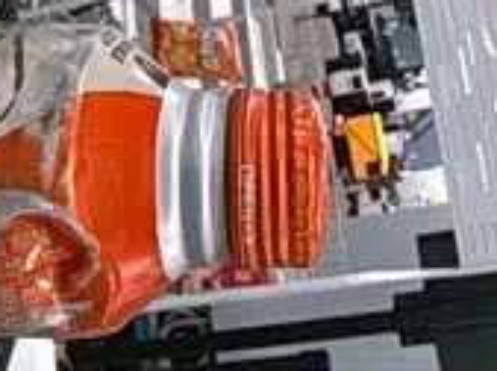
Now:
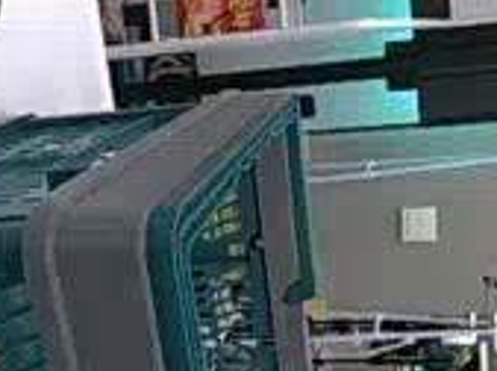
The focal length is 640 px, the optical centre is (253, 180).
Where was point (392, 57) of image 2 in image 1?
[402, 309]
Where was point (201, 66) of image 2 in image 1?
[215, 319]
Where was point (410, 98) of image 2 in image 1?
[428, 353]
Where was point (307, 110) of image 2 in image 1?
[321, 366]
